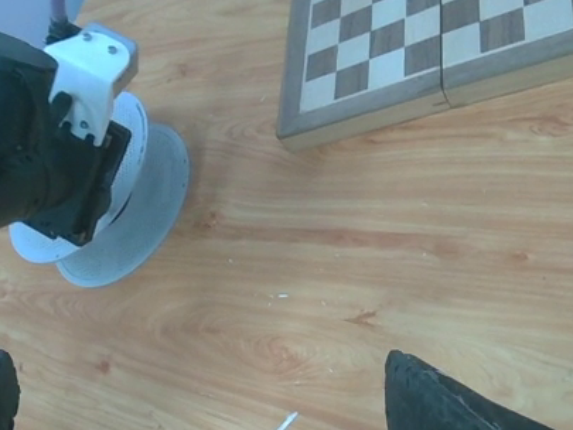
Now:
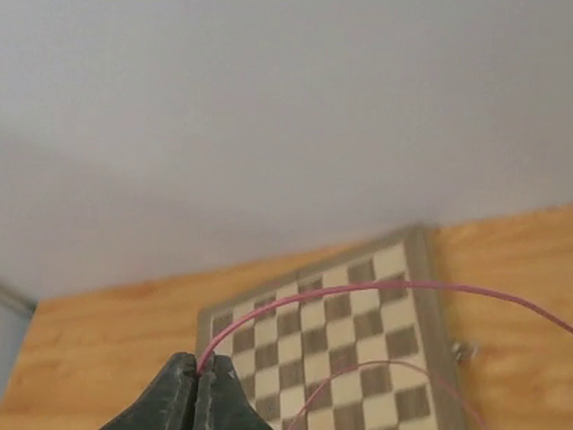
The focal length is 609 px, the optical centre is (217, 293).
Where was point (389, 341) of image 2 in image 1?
out of view
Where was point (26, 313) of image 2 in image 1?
out of view
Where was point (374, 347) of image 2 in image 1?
out of view
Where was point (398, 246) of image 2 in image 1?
out of view
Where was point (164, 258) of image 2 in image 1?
out of view
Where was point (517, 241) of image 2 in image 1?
out of view
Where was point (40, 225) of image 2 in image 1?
out of view
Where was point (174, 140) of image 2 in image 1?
out of view
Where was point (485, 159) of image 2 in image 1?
out of view
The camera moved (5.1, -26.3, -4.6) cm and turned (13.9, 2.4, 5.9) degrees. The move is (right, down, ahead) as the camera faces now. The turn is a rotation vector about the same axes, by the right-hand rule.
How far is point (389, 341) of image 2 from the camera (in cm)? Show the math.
In image 1: out of view, so can't triangulate
Depth ~ 57.2 cm
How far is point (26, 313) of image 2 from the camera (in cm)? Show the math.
In image 1: out of view, so can't triangulate
Depth ~ 106.7 cm
